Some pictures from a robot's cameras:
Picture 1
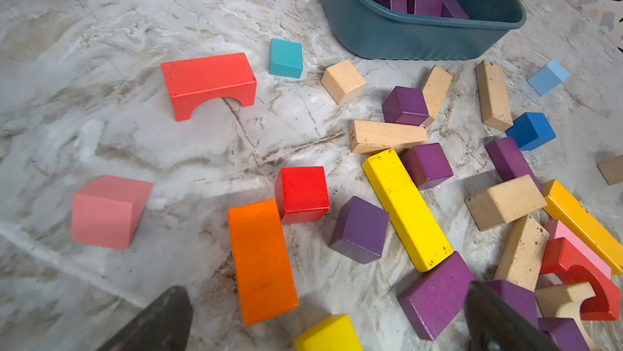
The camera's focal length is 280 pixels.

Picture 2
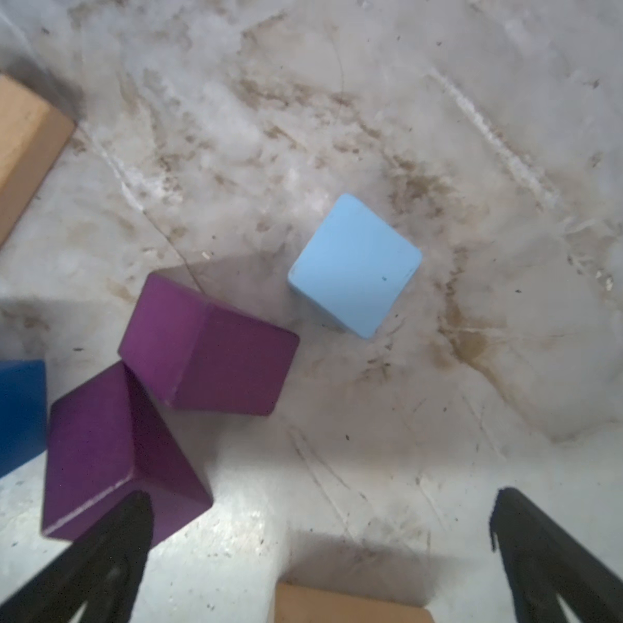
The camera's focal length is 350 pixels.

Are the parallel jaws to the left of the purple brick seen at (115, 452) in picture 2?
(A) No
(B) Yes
A

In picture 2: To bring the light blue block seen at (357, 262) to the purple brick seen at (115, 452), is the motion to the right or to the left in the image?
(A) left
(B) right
A

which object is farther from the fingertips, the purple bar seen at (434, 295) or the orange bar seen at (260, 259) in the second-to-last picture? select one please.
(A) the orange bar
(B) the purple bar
B

